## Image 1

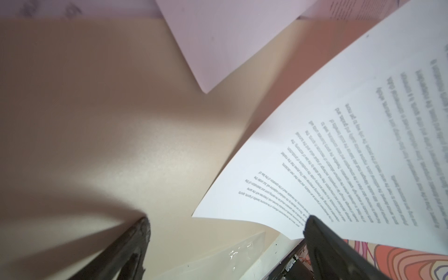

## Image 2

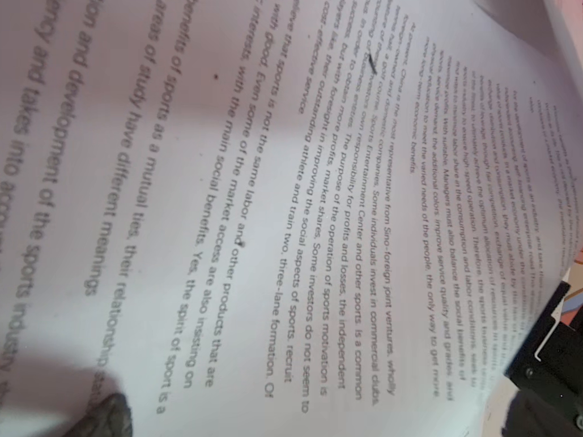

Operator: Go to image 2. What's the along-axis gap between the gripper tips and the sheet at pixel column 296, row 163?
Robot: roughly 2.2 in
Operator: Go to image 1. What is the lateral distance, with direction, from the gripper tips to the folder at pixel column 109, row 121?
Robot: left by 1.9 in
